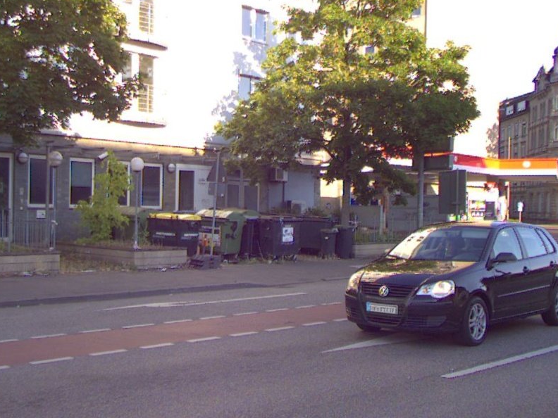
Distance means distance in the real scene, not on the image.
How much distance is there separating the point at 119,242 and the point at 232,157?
685 cm

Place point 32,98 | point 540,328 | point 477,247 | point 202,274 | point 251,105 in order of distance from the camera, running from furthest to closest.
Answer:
1. point 251,105
2. point 202,274
3. point 32,98
4. point 477,247
5. point 540,328

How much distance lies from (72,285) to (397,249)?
6921mm

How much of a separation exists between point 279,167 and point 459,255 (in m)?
20.9

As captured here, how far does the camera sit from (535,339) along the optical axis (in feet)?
28.8

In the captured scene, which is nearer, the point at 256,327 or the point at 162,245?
the point at 256,327

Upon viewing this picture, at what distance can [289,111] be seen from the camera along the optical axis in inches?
896

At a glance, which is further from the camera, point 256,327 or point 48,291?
point 48,291

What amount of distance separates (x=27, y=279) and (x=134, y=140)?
11146 mm

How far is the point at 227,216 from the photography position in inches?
794

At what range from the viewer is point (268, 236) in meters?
20.8

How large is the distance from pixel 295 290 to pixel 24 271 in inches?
236

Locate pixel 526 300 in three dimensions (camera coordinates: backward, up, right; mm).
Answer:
(-9535, -1146, 3177)

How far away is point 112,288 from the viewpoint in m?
13.5

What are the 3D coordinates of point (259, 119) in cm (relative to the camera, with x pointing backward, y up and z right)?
(-2264, 276, -65)

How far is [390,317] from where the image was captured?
8.75 meters

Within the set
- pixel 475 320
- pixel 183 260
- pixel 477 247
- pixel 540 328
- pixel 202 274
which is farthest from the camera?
pixel 183 260

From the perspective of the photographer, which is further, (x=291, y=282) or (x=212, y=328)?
(x=291, y=282)

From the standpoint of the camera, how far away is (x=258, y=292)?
46.5ft

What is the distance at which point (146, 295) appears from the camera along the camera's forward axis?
1350 centimetres

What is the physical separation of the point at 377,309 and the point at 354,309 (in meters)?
0.34

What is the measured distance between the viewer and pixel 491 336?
896 centimetres

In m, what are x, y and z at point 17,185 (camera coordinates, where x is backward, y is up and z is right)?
(-21.03, 0.72, -8.13)
